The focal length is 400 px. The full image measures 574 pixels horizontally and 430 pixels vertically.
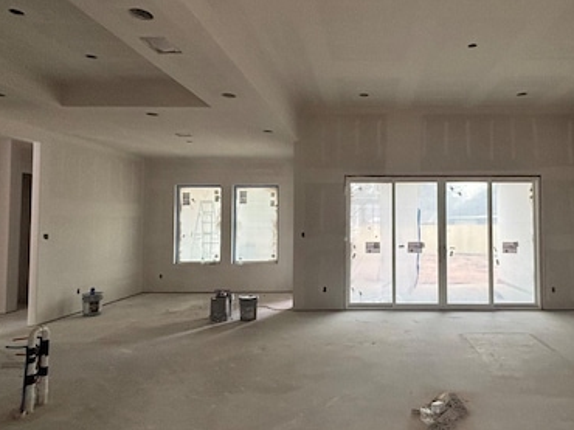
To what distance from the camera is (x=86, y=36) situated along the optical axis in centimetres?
411

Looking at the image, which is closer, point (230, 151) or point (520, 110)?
point (520, 110)

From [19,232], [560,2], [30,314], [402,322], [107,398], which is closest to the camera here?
[560,2]

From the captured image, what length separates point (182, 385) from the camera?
385 cm

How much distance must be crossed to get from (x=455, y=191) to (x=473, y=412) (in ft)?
13.7

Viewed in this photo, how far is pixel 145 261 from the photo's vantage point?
9708 millimetres

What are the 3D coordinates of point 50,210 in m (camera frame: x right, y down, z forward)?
(-3.43, -0.09, 6.97)

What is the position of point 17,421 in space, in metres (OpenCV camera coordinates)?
(-1.86, 1.49, 3.39)

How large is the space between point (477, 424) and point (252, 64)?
12.4ft

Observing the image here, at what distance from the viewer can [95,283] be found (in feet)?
26.3

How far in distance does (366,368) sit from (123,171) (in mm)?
6794

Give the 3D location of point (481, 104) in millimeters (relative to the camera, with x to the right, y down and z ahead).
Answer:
(3057, -1728, 5743)

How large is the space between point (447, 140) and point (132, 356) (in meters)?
5.29

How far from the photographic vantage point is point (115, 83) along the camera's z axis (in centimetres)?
548

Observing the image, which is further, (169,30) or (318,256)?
(318,256)

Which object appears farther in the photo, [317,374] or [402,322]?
[402,322]

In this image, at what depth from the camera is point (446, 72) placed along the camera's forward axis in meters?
4.57

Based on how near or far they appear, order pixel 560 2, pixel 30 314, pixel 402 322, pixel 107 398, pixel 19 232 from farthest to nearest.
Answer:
pixel 19 232 → pixel 30 314 → pixel 402 322 → pixel 107 398 → pixel 560 2

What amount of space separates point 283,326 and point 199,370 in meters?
1.79

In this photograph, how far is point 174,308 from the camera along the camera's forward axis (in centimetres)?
763

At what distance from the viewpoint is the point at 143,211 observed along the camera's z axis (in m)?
9.70

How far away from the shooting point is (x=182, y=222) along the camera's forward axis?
9.72m

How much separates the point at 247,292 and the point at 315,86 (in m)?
5.16
